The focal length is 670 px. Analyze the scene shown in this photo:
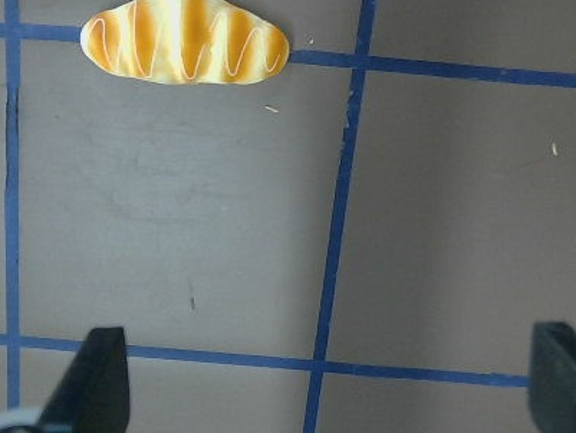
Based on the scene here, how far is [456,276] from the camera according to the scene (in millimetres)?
518

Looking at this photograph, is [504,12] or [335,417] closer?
[504,12]

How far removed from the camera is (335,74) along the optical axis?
0.464 metres

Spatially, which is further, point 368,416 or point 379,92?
point 368,416

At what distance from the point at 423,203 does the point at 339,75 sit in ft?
0.373

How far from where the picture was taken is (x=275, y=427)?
1.845 feet

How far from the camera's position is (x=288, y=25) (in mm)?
453

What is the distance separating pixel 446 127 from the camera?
478 millimetres

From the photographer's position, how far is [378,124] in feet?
1.565

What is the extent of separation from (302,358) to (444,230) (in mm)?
151

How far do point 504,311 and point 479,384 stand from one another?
0.067 m

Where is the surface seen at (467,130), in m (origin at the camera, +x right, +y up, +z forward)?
(0.128, 0.062, 0.479)

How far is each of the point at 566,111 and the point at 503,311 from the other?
160 mm

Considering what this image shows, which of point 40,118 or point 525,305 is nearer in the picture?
point 40,118

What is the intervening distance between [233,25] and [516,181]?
9.20 inches

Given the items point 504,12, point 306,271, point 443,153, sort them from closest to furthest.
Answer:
1. point 504,12
2. point 443,153
3. point 306,271

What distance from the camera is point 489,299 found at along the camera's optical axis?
524 mm

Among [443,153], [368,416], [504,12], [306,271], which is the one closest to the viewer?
[504,12]

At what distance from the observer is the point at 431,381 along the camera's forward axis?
54.9 centimetres

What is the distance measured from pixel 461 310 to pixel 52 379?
329 millimetres

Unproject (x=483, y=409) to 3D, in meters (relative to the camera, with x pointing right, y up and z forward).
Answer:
(0.159, -0.156, 0.558)

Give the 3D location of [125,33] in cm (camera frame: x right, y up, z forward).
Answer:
(-10.4, 11.7, 42.3)

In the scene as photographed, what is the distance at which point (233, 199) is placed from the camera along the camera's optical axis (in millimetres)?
495
